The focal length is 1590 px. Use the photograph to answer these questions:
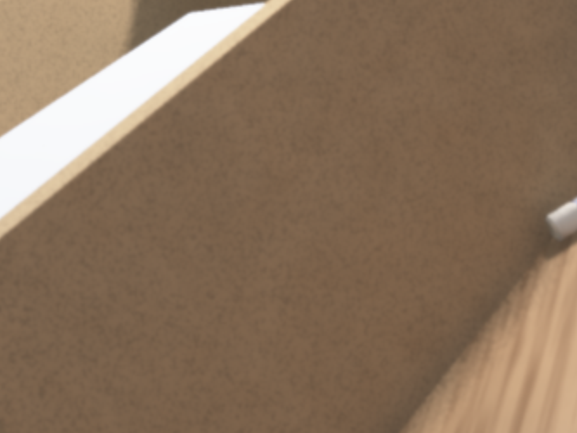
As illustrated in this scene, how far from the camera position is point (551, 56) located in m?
0.532

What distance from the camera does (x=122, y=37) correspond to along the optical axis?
30.59 inches

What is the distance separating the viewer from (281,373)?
42.7 centimetres

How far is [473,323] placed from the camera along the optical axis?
487mm

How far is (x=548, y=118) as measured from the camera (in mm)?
527

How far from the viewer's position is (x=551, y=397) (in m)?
0.433

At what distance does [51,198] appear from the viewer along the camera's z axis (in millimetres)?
380

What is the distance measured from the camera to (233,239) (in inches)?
16.53

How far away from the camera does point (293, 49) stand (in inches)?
17.48
